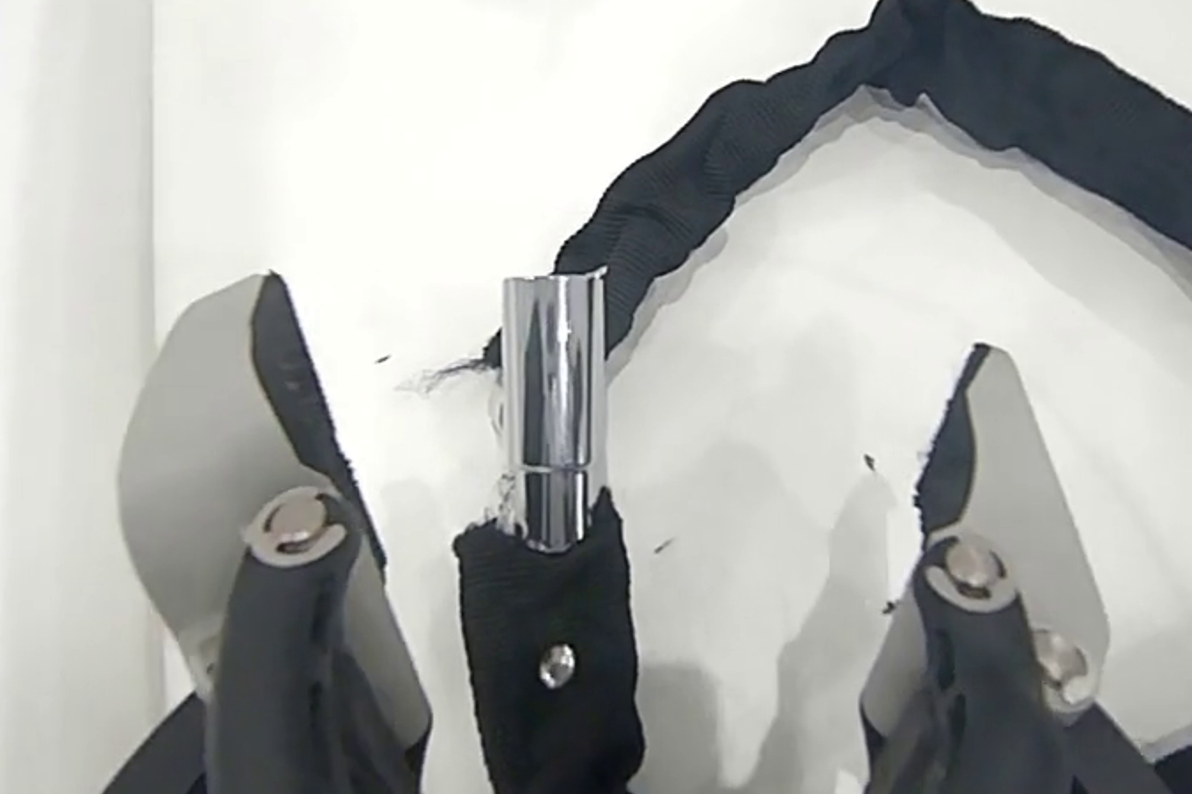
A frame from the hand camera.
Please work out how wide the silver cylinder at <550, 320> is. about 1.8 centimeters
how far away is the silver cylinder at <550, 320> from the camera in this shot about 14.7 centimeters
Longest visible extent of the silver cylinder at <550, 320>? about 4.7 centimeters
